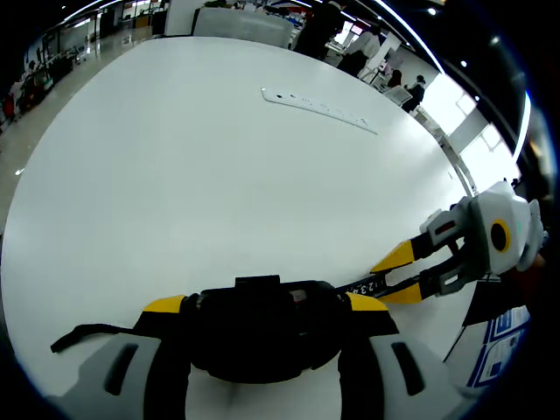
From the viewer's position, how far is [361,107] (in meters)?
0.459

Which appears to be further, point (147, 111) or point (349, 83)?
point (349, 83)

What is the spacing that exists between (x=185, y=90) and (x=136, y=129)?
0.381 feet

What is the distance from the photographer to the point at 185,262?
0.131 m

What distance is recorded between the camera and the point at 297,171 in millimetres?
216

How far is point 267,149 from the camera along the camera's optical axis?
0.216 m

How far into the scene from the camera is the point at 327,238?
188 mm

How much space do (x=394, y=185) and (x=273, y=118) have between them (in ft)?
0.822

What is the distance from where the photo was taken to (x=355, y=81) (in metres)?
0.670

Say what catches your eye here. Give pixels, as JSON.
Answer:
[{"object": "black tape measure", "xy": [263, 336]}]

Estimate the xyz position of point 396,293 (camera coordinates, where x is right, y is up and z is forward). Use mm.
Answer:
(118, -76, 140)

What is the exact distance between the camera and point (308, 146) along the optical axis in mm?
248

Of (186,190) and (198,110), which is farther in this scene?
(198,110)

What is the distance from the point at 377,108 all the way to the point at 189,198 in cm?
73.9

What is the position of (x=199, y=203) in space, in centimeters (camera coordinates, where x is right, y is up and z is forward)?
(-6.8, 1.1, 15.7)

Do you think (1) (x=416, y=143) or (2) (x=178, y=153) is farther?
(1) (x=416, y=143)

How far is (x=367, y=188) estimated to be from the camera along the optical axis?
254mm

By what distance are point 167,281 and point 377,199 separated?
0.284 meters
